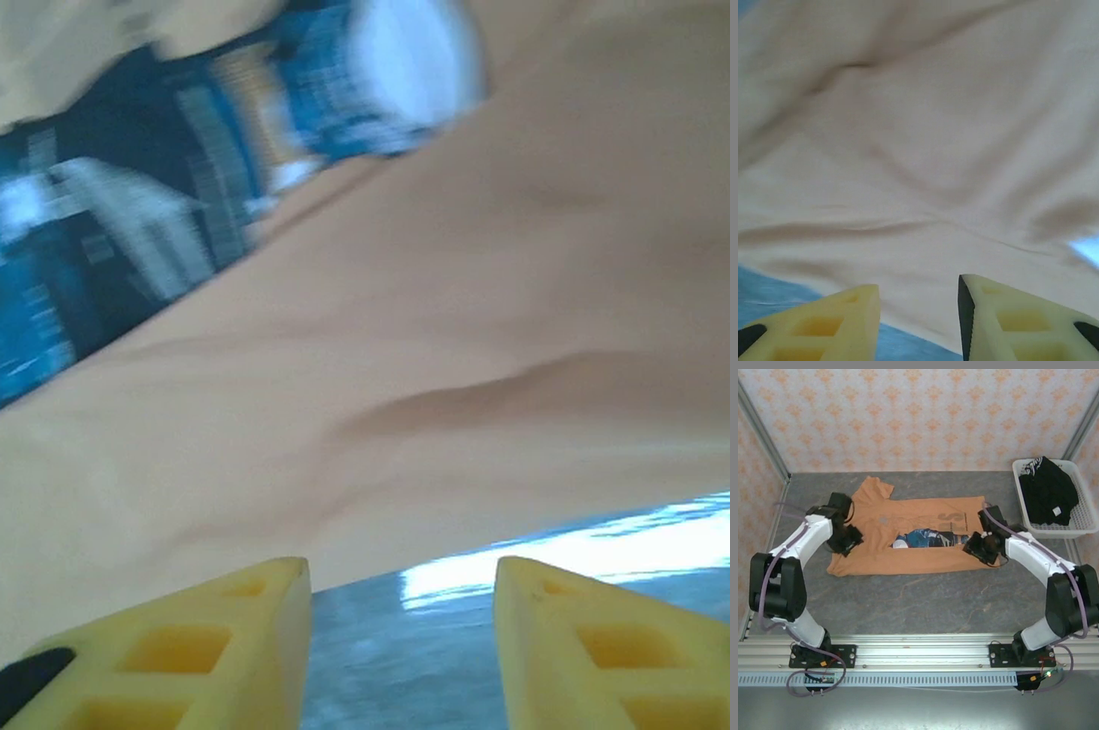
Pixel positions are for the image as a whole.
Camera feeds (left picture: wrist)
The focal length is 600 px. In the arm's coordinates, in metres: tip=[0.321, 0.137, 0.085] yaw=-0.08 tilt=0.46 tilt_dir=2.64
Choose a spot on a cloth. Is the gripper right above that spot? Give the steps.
Cloth: at (516, 350)
Where the gripper would land: (514, 428)
Error right in the picture: about -0.001 m
Error up in the picture: about 0.021 m
Picture right, in the arm's axes = (cos(yaw), sin(yaw)) = (cos(-0.08), sin(-0.08)) = (0.997, -0.080)
Picture up, in the arm's axes = (-sin(yaw), cos(yaw)) = (0.080, 0.997)
Move = error right * picture right + error up * picture up = -0.001 * (0.997, -0.080) + 0.021 * (0.080, 0.997) = (0.001, 0.021) m
New position = tip + move = (0.321, 0.137) + (0.001, 0.021) = (0.322, 0.158) m
Length of the move = sqrt(0.001^2 + 0.021^2) = 0.021 m
Lined up (within 0.02 m)? 0.021 >= 0.02, so no
